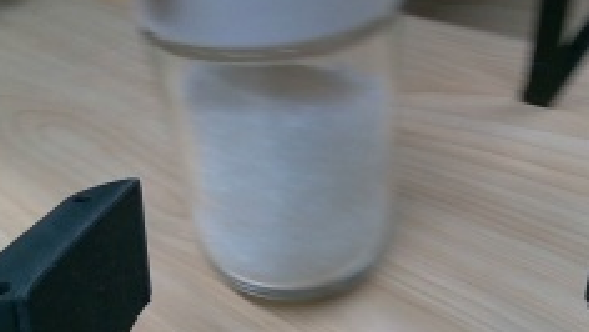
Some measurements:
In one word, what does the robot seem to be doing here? Grasping
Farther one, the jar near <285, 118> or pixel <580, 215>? pixel <580, 215>
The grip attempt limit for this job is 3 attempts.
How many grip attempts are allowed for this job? 3 attempts
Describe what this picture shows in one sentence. A clear container with a pale lid and white contents stands on a light wood-grain surface, with a dark gripper finger at the left.
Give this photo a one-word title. Jar
